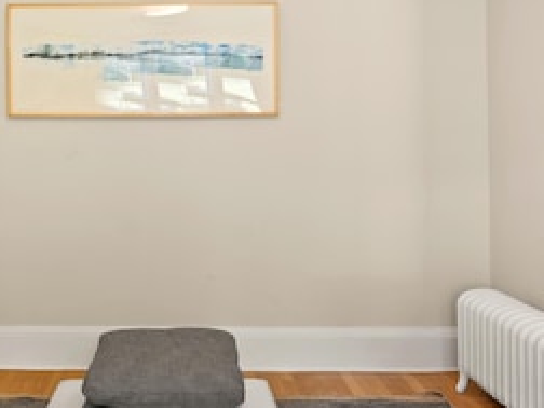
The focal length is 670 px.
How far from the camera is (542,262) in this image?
128 inches

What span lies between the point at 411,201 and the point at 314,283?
0.67m

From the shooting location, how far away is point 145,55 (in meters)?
3.39

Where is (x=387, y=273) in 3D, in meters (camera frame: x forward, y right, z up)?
(3.70, 0.58, -0.35)

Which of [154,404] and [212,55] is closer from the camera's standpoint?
[154,404]

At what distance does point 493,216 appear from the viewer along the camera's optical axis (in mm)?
3704

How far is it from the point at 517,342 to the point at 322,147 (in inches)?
50.8

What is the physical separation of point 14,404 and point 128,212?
108 cm

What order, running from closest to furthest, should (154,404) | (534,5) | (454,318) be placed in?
(154,404) → (534,5) → (454,318)

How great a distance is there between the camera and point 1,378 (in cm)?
330

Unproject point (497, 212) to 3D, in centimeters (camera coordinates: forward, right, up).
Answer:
(366, 112, -3)

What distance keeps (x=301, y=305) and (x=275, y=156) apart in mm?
800

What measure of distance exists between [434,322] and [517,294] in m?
0.46

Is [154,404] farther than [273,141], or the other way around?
[273,141]

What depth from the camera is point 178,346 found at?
9.19 feet

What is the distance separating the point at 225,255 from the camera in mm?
3579

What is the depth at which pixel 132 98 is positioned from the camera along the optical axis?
340 cm

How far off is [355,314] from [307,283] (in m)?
0.30

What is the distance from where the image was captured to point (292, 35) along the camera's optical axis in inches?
138

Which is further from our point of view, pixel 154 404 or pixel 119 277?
pixel 119 277

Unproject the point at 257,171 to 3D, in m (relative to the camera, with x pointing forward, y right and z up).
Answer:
(3.56, -0.09, 0.18)

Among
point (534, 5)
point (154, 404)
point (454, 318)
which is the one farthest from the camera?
point (454, 318)

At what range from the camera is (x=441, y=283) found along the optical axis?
374cm
